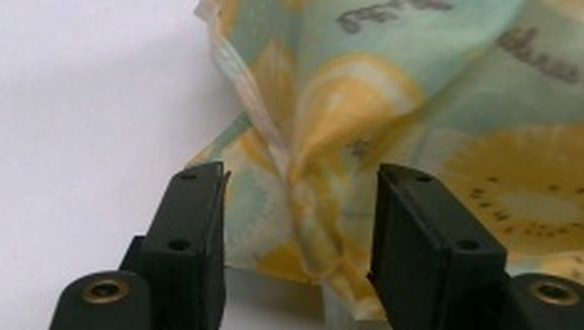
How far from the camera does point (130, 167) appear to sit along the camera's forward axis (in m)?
0.196

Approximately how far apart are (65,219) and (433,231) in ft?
0.460

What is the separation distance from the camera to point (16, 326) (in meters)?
0.157

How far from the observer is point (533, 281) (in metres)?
0.076

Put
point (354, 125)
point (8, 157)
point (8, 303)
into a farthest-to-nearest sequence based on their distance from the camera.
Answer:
point (8, 157)
point (8, 303)
point (354, 125)

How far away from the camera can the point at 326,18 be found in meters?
0.116

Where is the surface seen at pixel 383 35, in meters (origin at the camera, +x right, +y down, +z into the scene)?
(0.019, -0.026, 0.114)

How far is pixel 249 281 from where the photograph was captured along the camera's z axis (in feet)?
0.555

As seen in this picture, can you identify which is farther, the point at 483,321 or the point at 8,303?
the point at 8,303

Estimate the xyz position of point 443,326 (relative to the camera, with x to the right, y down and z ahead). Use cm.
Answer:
(2.2, 2.4, 7.9)

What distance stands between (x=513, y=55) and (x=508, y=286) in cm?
5.9

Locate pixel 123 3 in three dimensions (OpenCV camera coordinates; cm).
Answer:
(-8.0, -7.6, 25.6)

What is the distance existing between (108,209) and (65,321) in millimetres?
125

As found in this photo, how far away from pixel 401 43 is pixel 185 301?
68 mm

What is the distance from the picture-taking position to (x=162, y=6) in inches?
10.03

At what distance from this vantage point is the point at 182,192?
0.096 meters

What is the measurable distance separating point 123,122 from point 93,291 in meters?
0.148

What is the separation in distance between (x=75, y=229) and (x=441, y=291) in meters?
0.139

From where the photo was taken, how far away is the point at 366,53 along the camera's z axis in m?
0.113

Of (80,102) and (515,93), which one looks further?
(80,102)

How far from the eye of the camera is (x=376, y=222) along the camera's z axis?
0.102 metres

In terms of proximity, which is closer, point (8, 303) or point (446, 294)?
point (446, 294)

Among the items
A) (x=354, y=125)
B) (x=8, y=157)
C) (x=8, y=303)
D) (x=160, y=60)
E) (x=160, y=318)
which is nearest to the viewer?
(x=160, y=318)
